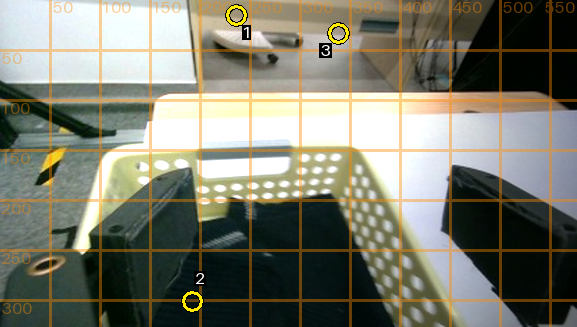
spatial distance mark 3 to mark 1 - 50.2 centimeters.
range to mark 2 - 18.4 centimeters.
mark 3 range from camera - 144.9 centimeters.
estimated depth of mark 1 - 127.8 centimeters.
